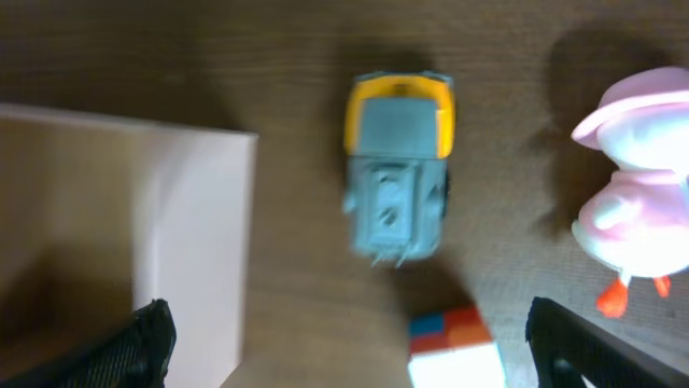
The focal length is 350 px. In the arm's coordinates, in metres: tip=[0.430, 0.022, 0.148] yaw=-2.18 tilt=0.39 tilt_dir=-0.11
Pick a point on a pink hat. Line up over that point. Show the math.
Pink hat: at (657, 86)
Spot straight below the gripper: (374, 246)
Offset right in the picture ≈ 0.131 m
Offset up in the picture ≈ 0.080 m
Picture right, in the arm's axes = (cos(yaw), sin(yaw)) = (cos(-2.18), sin(-2.18)) = (-0.572, -0.820)
Picture up, in the arm's axes = (-sin(yaw), cos(yaw)) = (0.820, -0.572)
Move = offset right × picture right + offset up × picture up = 0.131 × (-0.572, -0.820) + 0.080 × (0.820, -0.572) = (-0.009, -0.153) m
New position = tip + move = (0.430, 0.022) + (-0.009, -0.153) = (0.421, -0.131) m
Length of the move = √((-0.009)² + (-0.153)²) = 0.153 m
Lined up already (within 0.02 m)? 0.153 ≥ 0.02, so no
